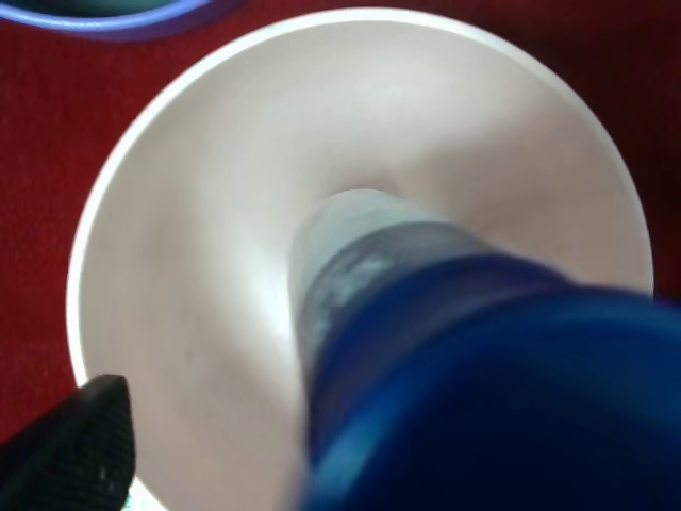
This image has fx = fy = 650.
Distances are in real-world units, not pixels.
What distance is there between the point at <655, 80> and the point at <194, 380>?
Around 201 millimeters
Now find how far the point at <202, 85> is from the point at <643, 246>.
Around 129 millimeters
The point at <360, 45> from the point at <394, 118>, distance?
Around 35 millimeters
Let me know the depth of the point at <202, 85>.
Around 178 millimeters
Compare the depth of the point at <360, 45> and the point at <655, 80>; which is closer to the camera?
The point at <360, 45>
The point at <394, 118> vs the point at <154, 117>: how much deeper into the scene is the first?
Around 52 millimeters
